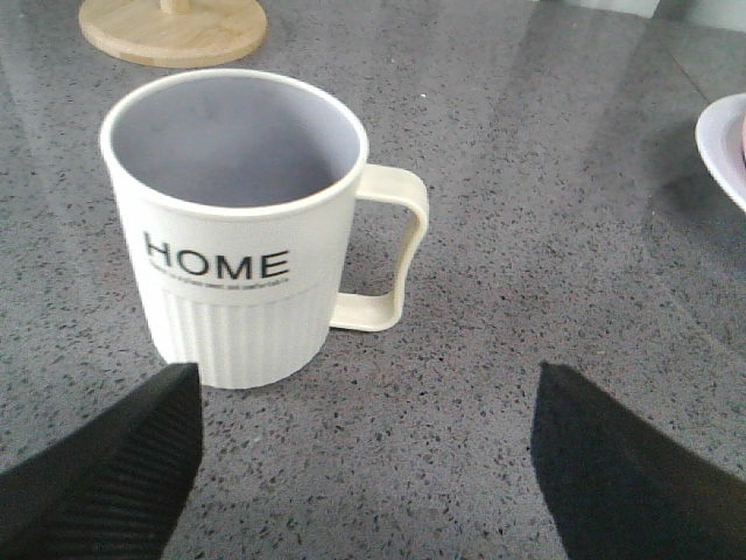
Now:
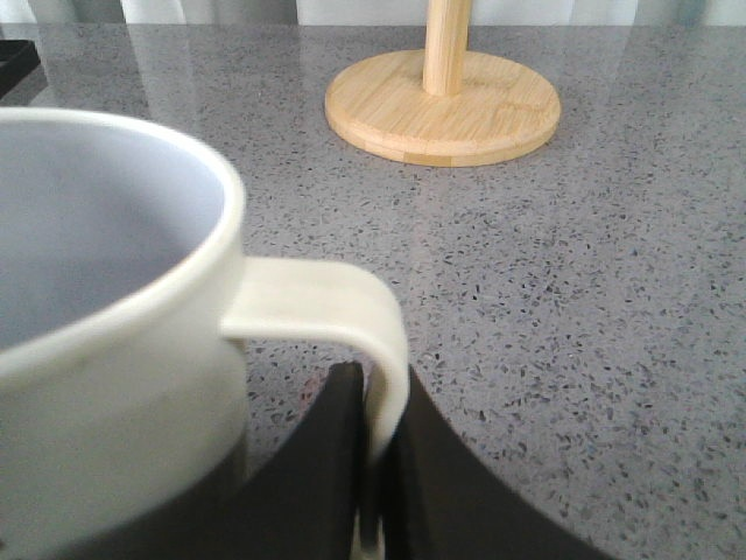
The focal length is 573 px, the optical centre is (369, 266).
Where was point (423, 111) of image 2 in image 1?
[149, 23]
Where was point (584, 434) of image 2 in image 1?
hidden
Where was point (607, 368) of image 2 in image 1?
hidden
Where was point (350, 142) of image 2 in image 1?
[88, 41]
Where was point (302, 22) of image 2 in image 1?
out of view
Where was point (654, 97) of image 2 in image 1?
[347, 37]
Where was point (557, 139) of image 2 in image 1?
[249, 57]
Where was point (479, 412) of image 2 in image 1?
[71, 204]
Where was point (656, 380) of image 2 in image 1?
hidden
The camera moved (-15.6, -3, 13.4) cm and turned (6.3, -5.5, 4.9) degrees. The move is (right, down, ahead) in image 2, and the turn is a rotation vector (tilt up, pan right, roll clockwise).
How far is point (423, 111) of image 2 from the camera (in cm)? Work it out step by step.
Same point in image 1: (149, 23)
Lens distortion: small
With the camera's turn undone = (149, 23) rotated by (-6.3, 5.5, -4.9) degrees = (201, 116)
Shift in x = 201 - 423 = -222 px
Pixels from centre = 201 - 369 = -168 px
Depth = (focal length * move right - pixels from centre * move ahead) / shift = (573 * (-15.6) - (-168) * 13.4) / (-222) = (-8938.8 - (-2251.2)) / (-222) = -6687.6 / (-222) = 30.1 cm
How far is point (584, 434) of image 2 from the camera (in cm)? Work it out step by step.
Same point in image 1: hidden, so can't triangulate
Depth by eye ~ 16.8 cm
